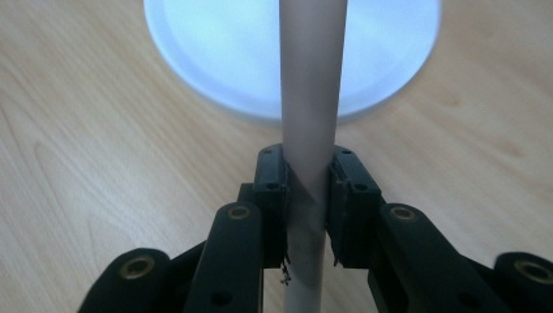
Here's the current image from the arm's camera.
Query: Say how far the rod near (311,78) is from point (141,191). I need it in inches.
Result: A straight line from the rod near (311,78) to point (141,191) would be 5.5 inches long.
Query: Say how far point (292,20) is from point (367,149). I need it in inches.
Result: A straight line from point (292,20) to point (367,149) would be 5.3 inches long.
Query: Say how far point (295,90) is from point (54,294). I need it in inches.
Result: A straight line from point (295,90) to point (54,294) would be 6.8 inches long.
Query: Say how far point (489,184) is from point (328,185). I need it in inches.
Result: A straight line from point (489,184) to point (328,185) would be 5.9 inches long.
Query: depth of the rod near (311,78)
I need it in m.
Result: In camera coordinates, the rod near (311,78) has a depth of 0.070 meters.
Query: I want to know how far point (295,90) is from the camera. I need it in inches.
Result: The camera sees point (295,90) at a depth of 2.9 inches.
